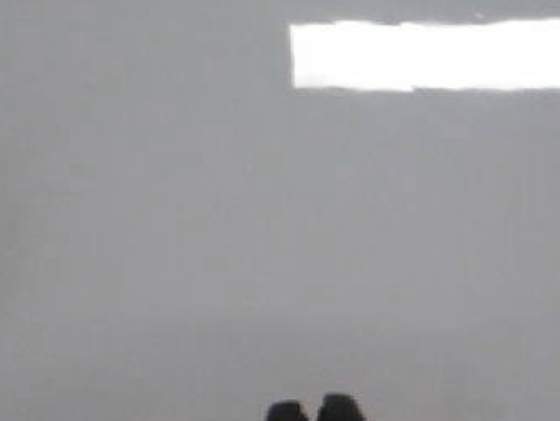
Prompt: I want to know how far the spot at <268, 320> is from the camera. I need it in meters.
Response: about 0.239 m

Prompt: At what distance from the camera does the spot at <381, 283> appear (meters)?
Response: about 0.237 m

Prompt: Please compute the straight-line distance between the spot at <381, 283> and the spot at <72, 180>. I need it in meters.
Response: about 0.104 m

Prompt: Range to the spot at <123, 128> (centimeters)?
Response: about 26.5 cm

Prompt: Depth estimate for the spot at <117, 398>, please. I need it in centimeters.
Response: about 23.8 cm

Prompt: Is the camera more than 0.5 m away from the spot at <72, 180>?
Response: no

